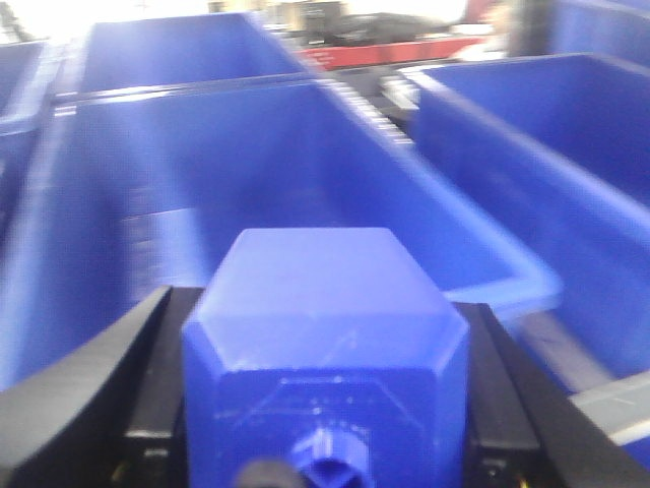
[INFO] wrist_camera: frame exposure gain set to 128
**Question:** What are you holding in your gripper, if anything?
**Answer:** You are holding a blue, faceted object with a small tube-like part on its front.

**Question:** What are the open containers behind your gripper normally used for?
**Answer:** Storing or sorting items

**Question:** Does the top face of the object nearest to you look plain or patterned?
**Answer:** Plain

**Question:** Which is more close to camera, pixel [586, 133] or pixel [448, 311]?
**Answer:** Pixel [448, 311].

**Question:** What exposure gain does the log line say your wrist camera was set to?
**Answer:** 128

**Question:** distance camera pixel [137, 111]
**Answer:** 64.6 cm.

**Question:** the open bin located at [255, 173] or pixel [360, 318] nearer to camera
**Answer:** Pixel [360, 318].

